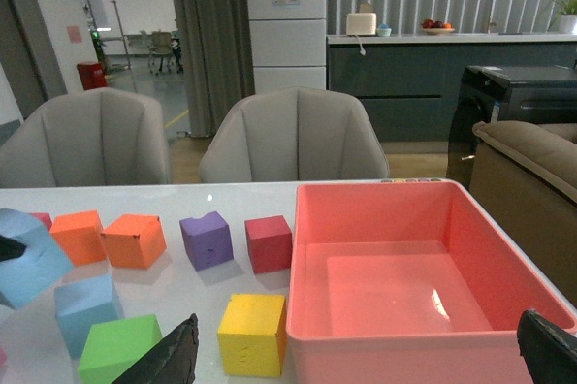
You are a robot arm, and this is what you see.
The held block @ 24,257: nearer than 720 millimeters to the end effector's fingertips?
yes
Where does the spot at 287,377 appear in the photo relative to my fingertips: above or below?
below
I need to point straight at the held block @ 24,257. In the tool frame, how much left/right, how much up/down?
left: 277 millimeters, down: 126 millimeters
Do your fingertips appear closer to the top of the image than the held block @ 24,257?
no
